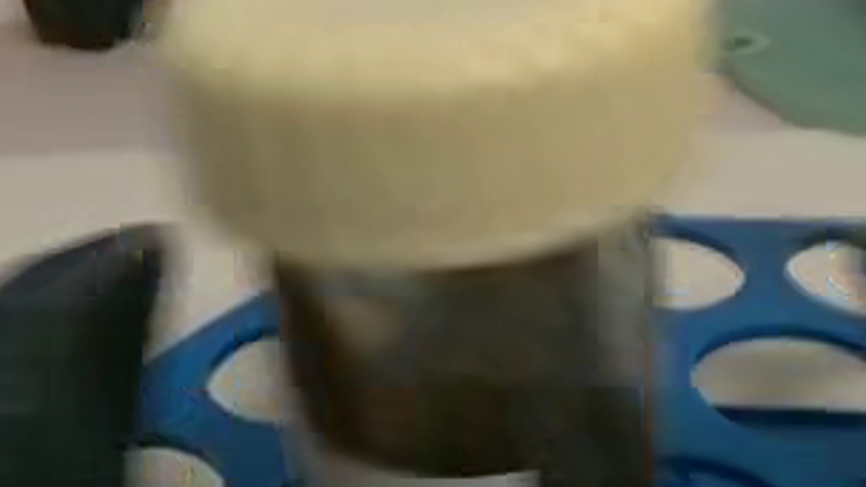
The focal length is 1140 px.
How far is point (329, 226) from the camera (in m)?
0.062
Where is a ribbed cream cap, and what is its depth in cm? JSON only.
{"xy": [437, 86], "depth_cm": 5.8}
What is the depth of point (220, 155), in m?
0.064
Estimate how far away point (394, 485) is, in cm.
7.4
